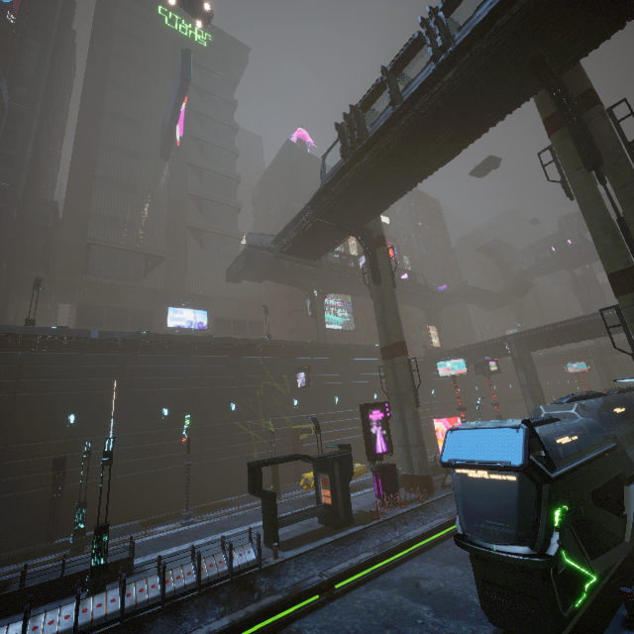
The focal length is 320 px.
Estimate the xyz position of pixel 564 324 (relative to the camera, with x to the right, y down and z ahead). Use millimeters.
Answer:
(25218, 758, 32344)

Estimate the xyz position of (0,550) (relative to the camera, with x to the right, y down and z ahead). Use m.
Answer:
(-18.55, 13.67, 18.58)

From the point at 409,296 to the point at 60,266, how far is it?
49826 mm

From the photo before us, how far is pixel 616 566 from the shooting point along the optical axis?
33.8 feet

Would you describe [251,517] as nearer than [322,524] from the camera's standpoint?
No

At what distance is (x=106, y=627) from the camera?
9883 millimetres

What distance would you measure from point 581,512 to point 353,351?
31.3m

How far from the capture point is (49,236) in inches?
1577

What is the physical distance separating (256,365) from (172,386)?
783cm

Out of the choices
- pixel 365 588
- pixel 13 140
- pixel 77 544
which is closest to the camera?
pixel 365 588

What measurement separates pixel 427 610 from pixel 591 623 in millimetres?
4646

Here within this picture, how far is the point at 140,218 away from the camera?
4456 centimetres

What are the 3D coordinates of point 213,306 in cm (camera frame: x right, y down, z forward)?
(-1565, -157, 4794)

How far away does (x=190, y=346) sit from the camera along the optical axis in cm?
2881

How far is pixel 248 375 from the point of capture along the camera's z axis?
3052 centimetres

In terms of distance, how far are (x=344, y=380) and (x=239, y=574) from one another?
83.7 feet

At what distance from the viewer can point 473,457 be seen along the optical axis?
371 inches

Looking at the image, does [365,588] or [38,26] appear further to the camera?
[38,26]

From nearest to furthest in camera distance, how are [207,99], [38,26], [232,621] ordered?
[232,621] < [38,26] < [207,99]

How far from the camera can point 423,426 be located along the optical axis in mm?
42406

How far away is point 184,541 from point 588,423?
20.5 meters

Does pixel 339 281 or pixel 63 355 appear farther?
pixel 339 281

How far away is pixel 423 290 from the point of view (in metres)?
53.6
